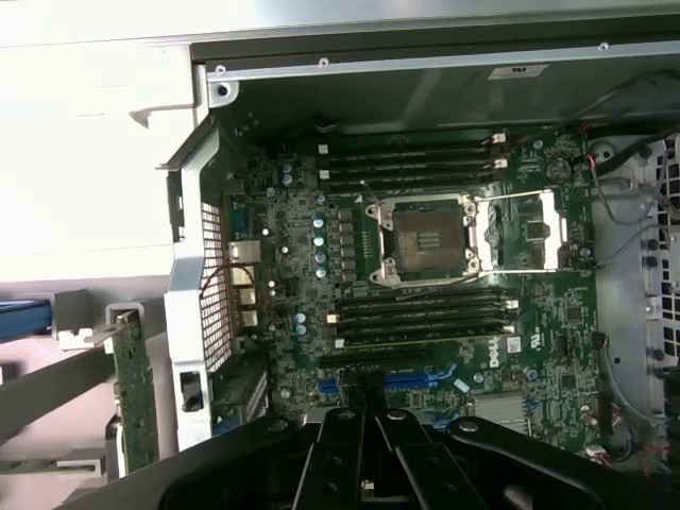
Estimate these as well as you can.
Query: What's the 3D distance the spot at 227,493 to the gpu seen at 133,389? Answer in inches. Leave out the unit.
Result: 10.1
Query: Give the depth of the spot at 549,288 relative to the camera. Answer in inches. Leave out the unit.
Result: 14.0
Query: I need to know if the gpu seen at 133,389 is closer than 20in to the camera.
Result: Yes.
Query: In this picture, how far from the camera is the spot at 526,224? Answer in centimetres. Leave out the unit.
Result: 35.4
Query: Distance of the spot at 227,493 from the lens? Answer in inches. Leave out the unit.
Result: 3.5
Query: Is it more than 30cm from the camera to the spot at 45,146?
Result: Yes.
